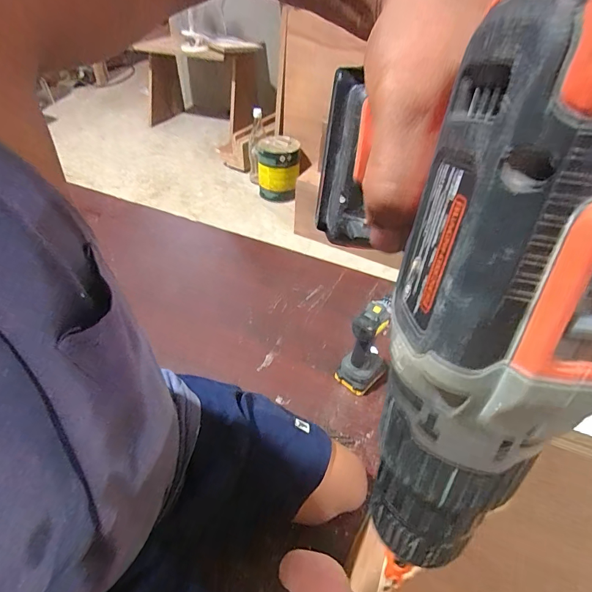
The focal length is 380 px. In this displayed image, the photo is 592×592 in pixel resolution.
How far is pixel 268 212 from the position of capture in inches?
58.03

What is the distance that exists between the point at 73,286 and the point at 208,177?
5.163 feet

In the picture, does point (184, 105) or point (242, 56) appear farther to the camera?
point (184, 105)

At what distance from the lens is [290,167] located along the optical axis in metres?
1.404

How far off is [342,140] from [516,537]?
249 mm

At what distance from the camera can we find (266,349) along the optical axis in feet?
3.179

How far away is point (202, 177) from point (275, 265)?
73.1 centimetres

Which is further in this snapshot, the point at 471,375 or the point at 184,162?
the point at 184,162

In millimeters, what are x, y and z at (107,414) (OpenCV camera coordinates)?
(-132, 83, 268)

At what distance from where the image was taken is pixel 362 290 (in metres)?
1.157

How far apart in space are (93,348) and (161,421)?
158mm

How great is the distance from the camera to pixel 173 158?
1862 millimetres

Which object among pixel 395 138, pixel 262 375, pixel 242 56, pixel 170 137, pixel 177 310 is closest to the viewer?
pixel 395 138

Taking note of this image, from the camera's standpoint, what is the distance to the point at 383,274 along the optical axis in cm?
126.3

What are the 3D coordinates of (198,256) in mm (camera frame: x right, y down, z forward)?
(-312, -126, 1220)

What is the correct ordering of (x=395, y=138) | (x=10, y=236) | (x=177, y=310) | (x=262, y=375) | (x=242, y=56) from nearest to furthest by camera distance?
(x=395, y=138), (x=10, y=236), (x=262, y=375), (x=177, y=310), (x=242, y=56)

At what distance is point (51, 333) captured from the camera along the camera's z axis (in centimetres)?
20.9

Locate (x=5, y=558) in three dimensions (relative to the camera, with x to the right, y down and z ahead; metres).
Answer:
(-0.146, 0.132, 0.192)

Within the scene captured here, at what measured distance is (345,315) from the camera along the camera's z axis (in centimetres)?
107.0

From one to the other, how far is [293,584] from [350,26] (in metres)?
0.271

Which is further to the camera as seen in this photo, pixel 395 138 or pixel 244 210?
pixel 244 210

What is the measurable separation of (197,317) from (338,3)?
888 mm

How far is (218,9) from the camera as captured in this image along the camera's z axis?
1.874 meters
